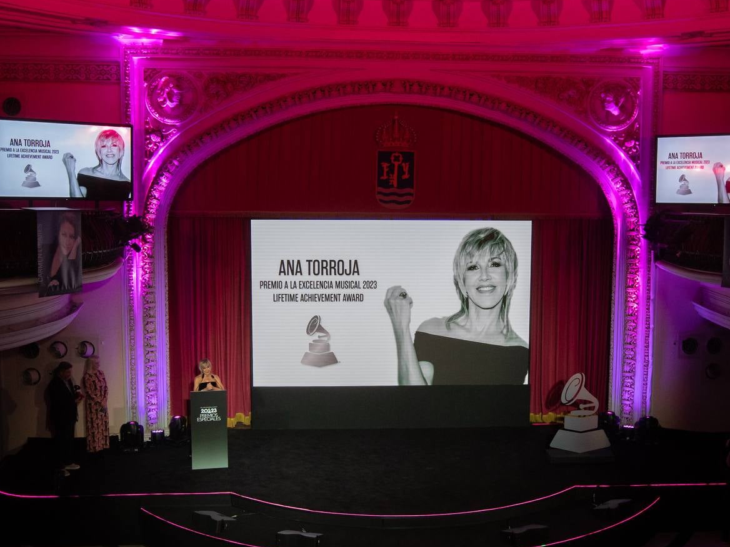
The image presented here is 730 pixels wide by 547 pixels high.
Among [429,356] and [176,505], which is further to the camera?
[429,356]

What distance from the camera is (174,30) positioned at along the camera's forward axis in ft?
28.8

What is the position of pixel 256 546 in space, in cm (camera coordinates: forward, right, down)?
(694, -100, 251)

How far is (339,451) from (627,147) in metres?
5.28

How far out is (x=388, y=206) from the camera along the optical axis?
9.71m

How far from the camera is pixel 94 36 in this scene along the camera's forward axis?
891 centimetres

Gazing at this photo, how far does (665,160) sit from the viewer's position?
356 inches

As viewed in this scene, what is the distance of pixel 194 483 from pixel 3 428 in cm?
271

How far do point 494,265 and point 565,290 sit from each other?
1015 mm

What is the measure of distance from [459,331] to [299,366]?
7.12 ft

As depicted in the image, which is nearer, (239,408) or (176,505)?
(176,505)

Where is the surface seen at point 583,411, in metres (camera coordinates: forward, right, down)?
(9.14, 2.67, 1.68)

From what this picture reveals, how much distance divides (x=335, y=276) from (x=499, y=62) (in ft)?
11.2

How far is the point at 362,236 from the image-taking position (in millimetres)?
9830

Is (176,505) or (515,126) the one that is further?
(515,126)

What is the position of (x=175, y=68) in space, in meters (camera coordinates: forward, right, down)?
(9.30, -2.33, -2.52)

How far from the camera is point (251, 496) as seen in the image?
799 centimetres

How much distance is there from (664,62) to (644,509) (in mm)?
5405

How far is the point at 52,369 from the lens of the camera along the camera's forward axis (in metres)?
9.27

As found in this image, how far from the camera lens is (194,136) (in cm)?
939

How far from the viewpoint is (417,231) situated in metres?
9.85
